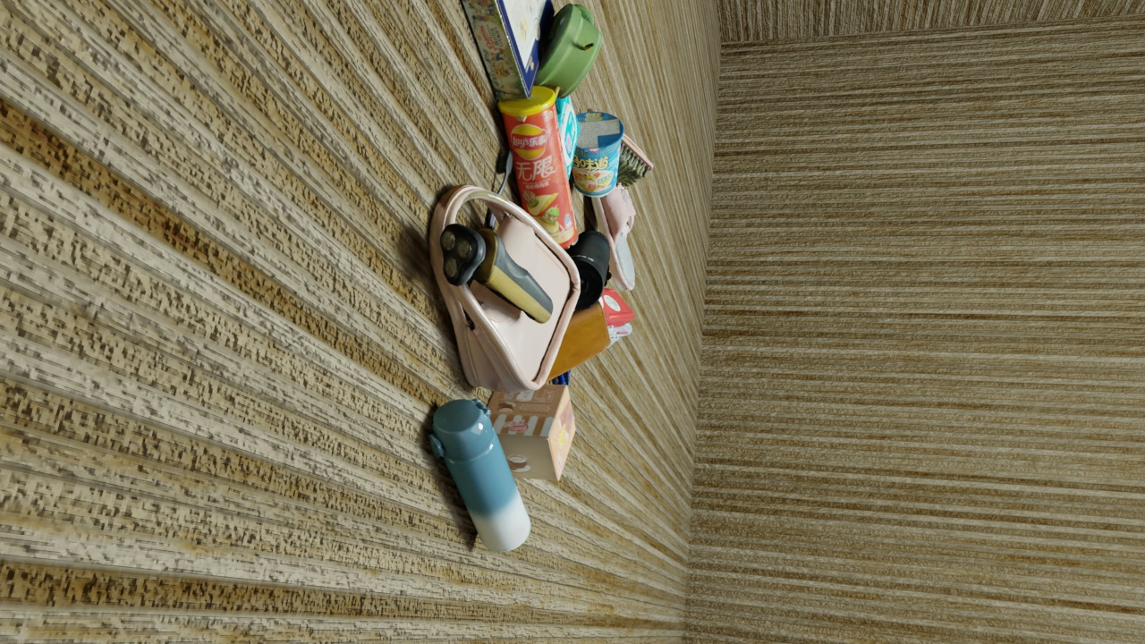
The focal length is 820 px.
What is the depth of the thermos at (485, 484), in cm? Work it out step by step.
Edges: (450, 400), (506, 551)
Actual span across the line of sight ~ 18.0 cm
Span in pixels = sqrt((506 - 450)**2 + (551 - 400)**2) = 161 px
Distance from the camera = focal length * actual span / span in pixels = 820 * 18.0 / 161 = 91.7 cm
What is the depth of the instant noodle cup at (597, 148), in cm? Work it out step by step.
Edges: (602, 111), (593, 197)
Actual span across the line of sight ~ 13.8 cm
Span in pixels = sqrt((602 - 593)**2 + (197 - 111)**2) = 86 px
Distance from the camera = focal length * actual span / span in pixels = 820 * 13.8 / 86 = 131.6 cm
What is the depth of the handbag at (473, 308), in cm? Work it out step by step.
Edges: (474, 185), (536, 390)
Actual span across the line of sight ~ 24.2 cm
Span in pixels = sqrt((536 - 474)**2 + (390 - 185)**2) = 214 px
Distance from the camera = focal length * actual span / span in pixels = 820 * 24.2 / 214 = 92.7 cm
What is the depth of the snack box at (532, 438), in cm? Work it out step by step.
Edges: (547, 384), (547, 480)
Actual span across the line of sight ~ 12.0 cm
Span in pixels = 480 - 384 = 96 px
Distance from the camera = focal length * actual span / span in pixels = 820 * 12.0 / 96 = 102.5 cm
